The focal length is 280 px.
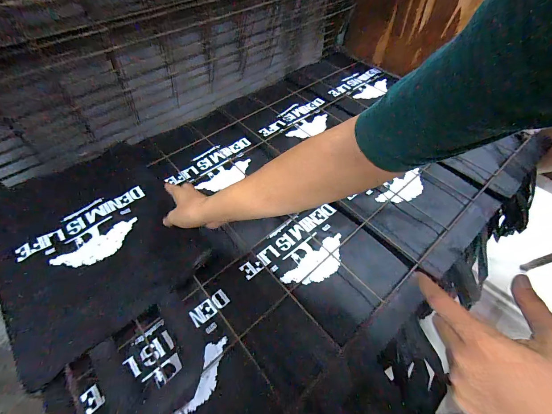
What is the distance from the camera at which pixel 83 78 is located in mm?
547

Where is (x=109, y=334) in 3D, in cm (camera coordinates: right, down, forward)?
(-24.9, 19.0, 42.9)

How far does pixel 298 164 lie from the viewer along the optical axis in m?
0.32

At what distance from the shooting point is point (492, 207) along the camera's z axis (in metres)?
0.57

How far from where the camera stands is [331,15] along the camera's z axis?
823 mm

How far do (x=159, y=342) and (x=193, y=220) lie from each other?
0.607 feet

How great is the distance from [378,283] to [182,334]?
0.32 m

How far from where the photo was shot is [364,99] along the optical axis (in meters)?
0.80

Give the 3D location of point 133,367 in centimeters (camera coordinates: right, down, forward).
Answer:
(-20.0, 22.5, 40.3)

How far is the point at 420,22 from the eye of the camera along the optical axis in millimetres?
1001

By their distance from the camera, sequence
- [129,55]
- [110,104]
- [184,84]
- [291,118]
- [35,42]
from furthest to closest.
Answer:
1. [291,118]
2. [184,84]
3. [110,104]
4. [129,55]
5. [35,42]

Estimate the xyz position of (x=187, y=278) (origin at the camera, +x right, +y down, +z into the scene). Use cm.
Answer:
(-14.8, 12.0, 47.4)

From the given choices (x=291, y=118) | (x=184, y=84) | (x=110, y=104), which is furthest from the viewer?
(x=291, y=118)

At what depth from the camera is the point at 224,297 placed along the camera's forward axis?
1.522ft

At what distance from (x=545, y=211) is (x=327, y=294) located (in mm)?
1158

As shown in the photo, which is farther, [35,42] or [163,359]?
[35,42]

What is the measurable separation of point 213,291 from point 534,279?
918 millimetres

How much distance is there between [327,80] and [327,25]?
185 millimetres

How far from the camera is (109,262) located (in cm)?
48.2

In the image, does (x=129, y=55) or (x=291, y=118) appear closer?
(x=129, y=55)

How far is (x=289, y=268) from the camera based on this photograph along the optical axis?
48.9 cm

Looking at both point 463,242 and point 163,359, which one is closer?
point 163,359

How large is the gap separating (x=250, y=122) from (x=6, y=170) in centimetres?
53.2
